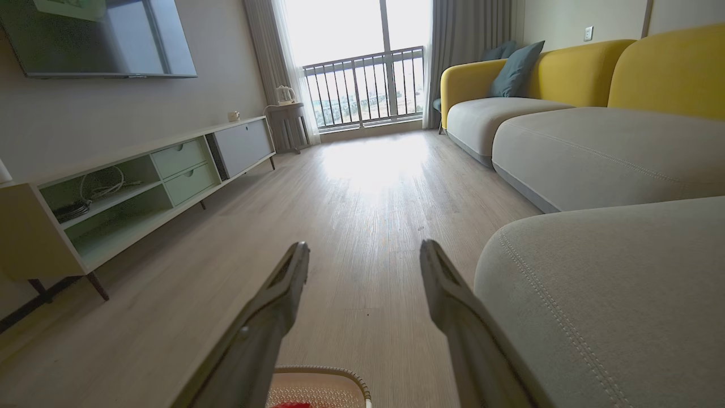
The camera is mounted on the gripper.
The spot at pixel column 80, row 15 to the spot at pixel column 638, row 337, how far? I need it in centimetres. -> I'd say 230.5 cm.
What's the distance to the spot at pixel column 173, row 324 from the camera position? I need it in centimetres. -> Estimated at 90.5 cm.
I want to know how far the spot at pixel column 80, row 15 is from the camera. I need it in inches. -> Roughly 53.4 in.
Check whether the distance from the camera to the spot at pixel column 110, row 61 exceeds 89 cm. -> yes
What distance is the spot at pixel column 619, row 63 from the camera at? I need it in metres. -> The camera is 1.293 m from the spot at pixel column 619, row 63.
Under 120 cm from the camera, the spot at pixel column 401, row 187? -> no
